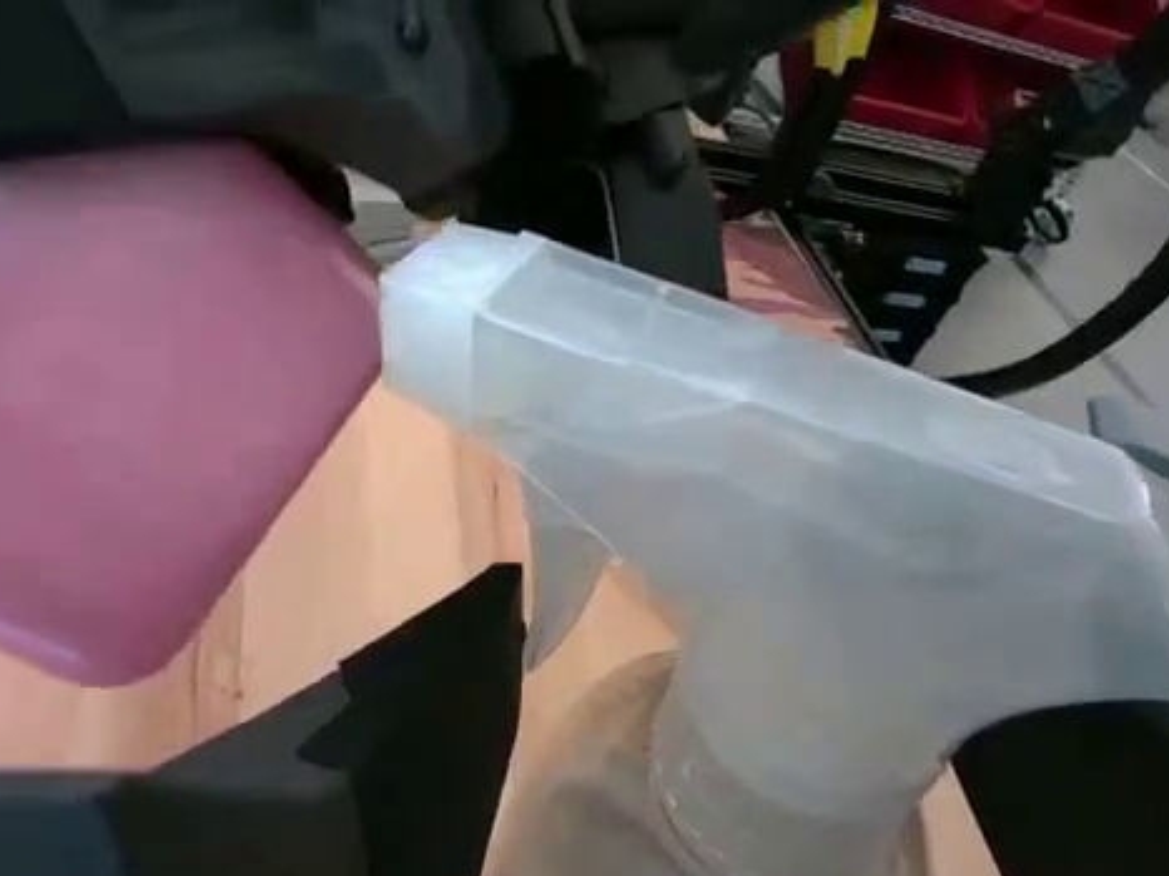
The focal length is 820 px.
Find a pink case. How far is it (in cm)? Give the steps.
Pixel: (109, 335)
Endpoints: (109, 154), (109, 683)
Size in pixels = 683 - 154 = 529 px
Actual size: about 6.7 cm
Distance = focal length * actual size / size in pixels = 820 * 6.7 / 529 = 10.4 cm
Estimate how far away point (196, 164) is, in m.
0.108
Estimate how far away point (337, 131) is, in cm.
11.6
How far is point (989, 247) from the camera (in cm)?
82.6
